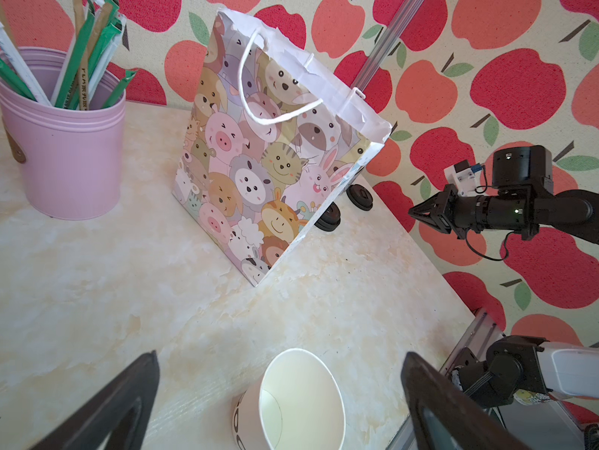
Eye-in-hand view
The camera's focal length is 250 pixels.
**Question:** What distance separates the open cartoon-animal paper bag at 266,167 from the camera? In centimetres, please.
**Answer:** Somewhere near 30.0 centimetres.

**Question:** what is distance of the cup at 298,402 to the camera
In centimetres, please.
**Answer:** It's 30.7 centimetres away.

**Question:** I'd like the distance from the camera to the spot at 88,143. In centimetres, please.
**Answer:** It's 25.0 centimetres away.

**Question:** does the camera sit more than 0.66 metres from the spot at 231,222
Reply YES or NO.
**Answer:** NO

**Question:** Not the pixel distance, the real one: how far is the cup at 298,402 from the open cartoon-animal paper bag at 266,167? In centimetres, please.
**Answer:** roughly 26.5 centimetres

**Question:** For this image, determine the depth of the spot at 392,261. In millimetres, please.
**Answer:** The depth is 653 millimetres.

